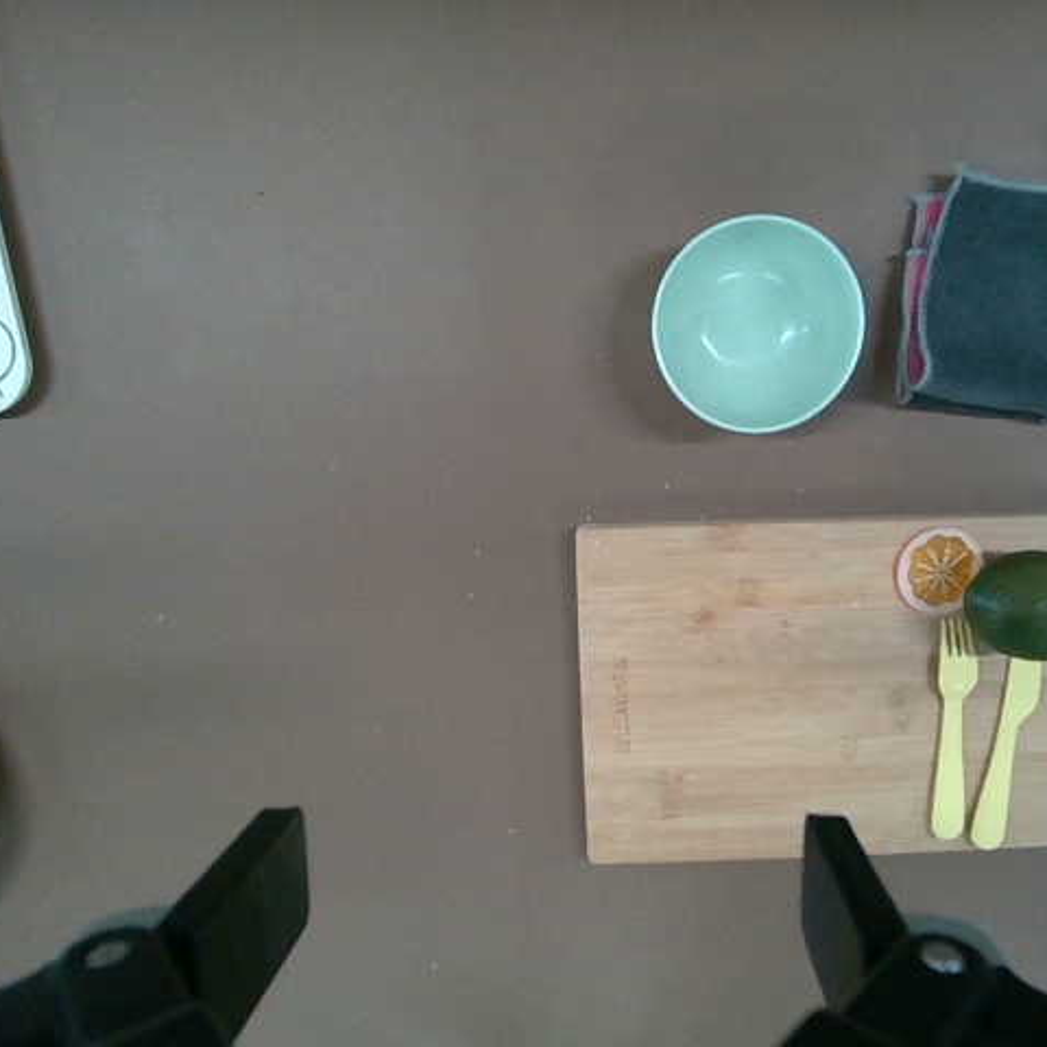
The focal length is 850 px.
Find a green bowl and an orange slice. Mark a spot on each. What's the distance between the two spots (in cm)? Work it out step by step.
Green bowl: pixel (760, 306), depth ≈ 50.9 cm
Orange slice: pixel (941, 561), depth ≈ 54.1 cm
Difference in the image plane ≈ 19.7 cm
Depth difference = 54.1 − 50.9 = 3.2 cm
Total distance = √(difference in the image plane² + depth difference²) = √(19.7² + 3.2²) = 20.0 cm
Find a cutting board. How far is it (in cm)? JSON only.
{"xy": [760, 670], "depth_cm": 55.9}
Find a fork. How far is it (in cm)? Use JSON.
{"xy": [958, 670], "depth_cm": 55.3}
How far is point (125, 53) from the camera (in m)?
0.493
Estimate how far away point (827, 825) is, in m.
0.141
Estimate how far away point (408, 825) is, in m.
0.593
